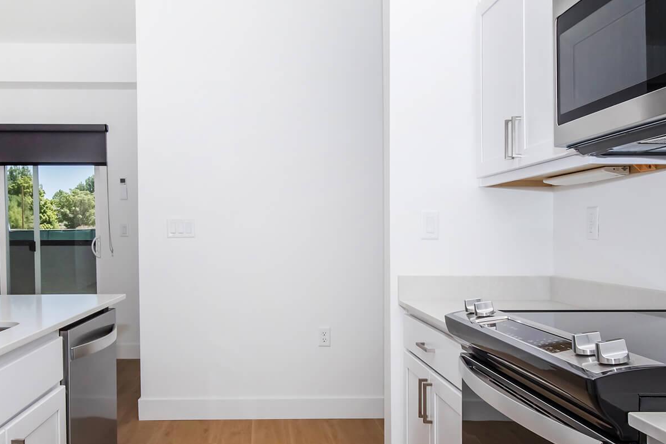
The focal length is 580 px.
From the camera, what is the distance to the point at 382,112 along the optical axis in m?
3.63

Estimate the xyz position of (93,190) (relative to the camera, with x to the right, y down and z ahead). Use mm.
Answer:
(-2279, -283, 5304)

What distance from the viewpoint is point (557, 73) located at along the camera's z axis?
182cm

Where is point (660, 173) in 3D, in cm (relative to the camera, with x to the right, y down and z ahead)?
(101, -14, 195)

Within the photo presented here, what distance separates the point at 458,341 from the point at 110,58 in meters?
4.37

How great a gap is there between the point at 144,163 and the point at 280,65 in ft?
3.35

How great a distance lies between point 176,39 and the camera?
11.6ft

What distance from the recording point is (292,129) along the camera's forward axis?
3622 mm

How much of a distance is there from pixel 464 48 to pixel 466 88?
0.55ft

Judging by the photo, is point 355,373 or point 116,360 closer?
point 116,360

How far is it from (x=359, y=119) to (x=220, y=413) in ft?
6.60

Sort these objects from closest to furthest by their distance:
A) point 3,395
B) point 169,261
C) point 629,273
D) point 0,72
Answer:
point 3,395
point 629,273
point 169,261
point 0,72

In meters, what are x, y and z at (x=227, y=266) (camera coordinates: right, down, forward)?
(-0.67, 0.28, 3.53)

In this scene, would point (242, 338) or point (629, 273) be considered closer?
point (629, 273)

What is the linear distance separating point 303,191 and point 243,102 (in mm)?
654

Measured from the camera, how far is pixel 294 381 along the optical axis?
3542 millimetres

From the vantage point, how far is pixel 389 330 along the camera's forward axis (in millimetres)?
2470

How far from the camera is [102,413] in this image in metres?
2.13

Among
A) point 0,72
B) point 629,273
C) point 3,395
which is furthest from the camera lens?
point 0,72

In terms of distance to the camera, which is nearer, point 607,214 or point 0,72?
point 607,214

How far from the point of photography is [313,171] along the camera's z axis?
11.9 feet

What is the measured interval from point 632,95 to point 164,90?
273cm

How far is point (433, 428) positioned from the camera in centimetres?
201
